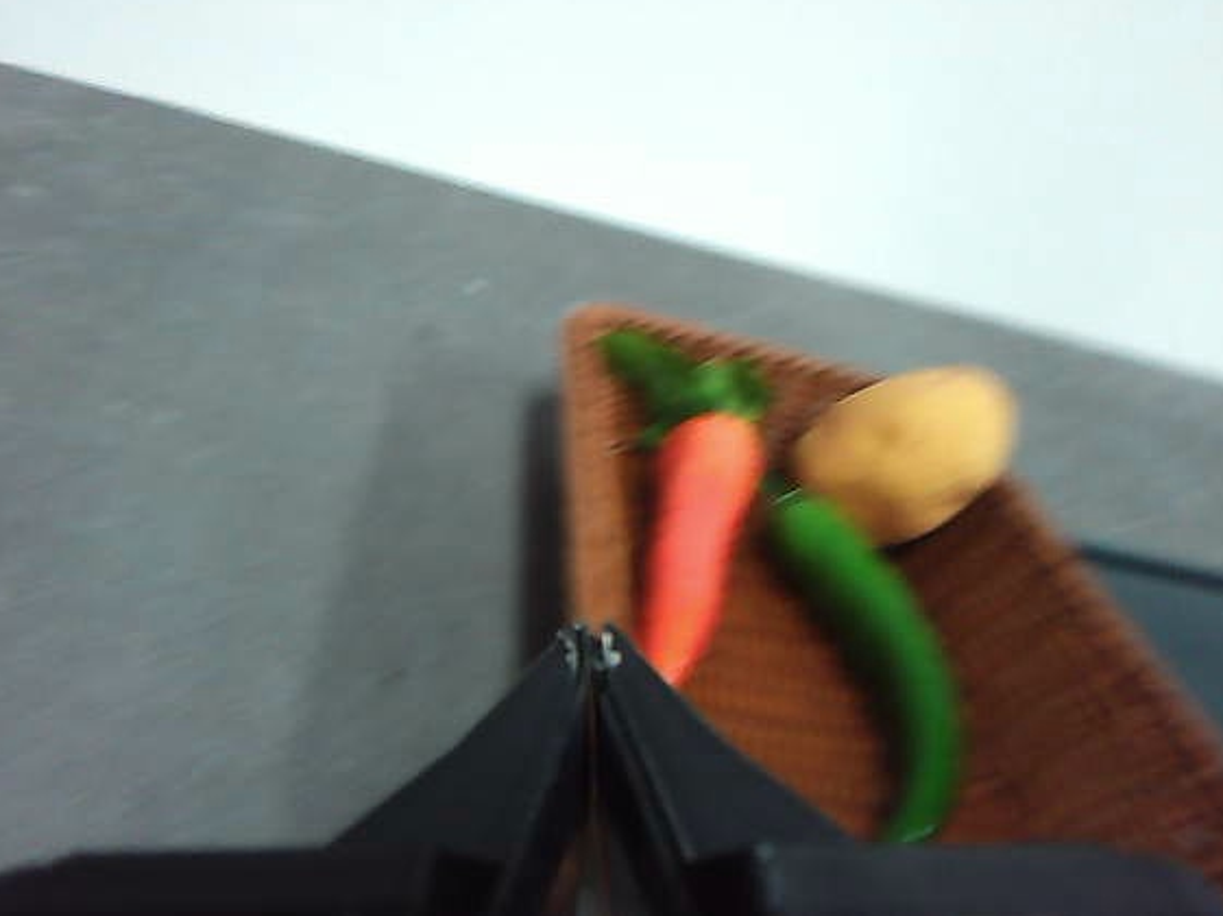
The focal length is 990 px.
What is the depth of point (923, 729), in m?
0.315
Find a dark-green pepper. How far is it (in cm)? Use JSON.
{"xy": [881, 646], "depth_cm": 34.2}
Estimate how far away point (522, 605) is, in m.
0.347
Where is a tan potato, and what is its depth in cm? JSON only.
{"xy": [907, 448], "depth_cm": 39.4}
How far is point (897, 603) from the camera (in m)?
0.352
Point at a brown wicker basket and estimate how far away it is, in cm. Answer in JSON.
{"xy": [1099, 698], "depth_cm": 32.4}
